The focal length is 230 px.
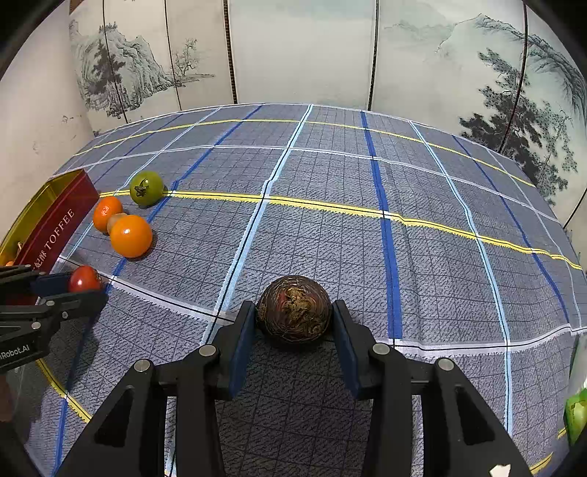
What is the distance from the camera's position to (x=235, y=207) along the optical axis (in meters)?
0.187

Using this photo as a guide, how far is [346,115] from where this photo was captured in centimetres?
35.6

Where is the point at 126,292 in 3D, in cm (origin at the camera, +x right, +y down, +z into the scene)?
(-12.4, 3.2, 13.4)

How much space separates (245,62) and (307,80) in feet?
0.769

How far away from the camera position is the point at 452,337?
108mm

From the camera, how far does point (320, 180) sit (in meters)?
0.211

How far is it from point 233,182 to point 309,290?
15.0cm

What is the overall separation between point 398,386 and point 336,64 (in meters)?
0.814

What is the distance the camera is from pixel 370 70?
0.524 metres

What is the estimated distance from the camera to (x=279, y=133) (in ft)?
0.962

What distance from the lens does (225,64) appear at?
608 millimetres

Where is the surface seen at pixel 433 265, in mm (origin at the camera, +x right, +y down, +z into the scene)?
(105, 12, 144)

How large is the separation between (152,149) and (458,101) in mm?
830

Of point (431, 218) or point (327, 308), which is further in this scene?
point (431, 218)

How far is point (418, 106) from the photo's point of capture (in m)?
0.543

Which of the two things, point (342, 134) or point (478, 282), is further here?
point (342, 134)

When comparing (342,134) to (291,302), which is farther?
(342,134)

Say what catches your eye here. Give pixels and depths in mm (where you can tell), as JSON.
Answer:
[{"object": "painted folding screen", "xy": [312, 48]}, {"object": "grey-blue checked cloth", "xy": [367, 228], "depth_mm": 169}, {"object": "dark brown wrinkled passion fruit", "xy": [294, 310], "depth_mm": 102}, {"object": "green packet", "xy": [576, 411]}]
